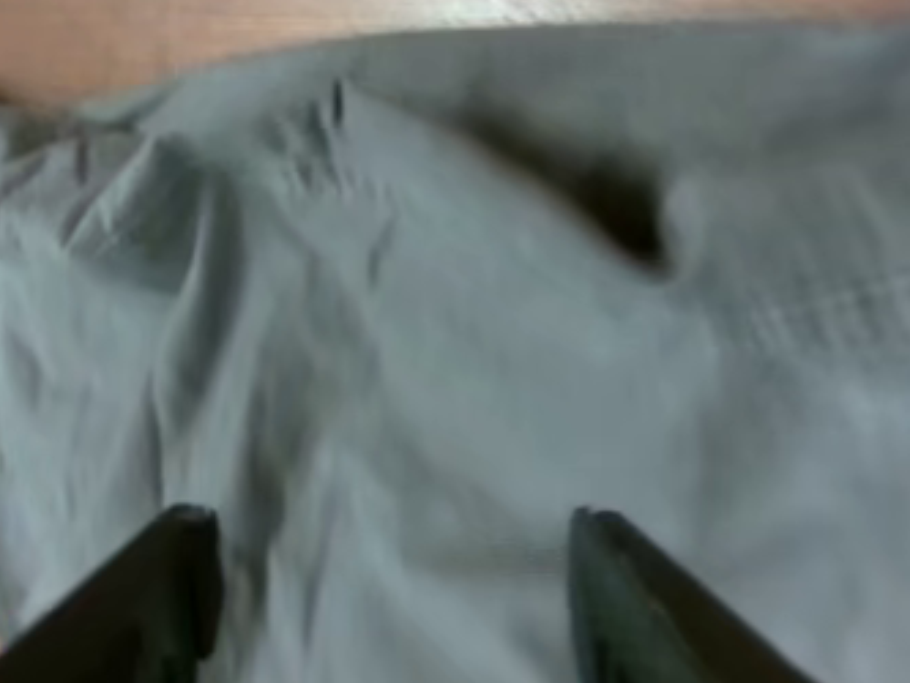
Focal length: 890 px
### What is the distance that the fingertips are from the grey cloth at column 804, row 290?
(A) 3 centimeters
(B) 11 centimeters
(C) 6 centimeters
(B) 11 centimeters

